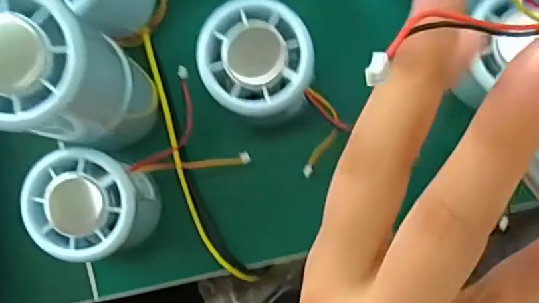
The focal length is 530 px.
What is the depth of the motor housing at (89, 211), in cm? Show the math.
Edges: (19, 204), (161, 204)
Actual size ≈ 7.8 cm
Apparent size = 161 − 19 = 142 px
Depth = focal length × actual size ÷ apparent size = 530 × 7.8 ÷ 142 = 29.1 cm
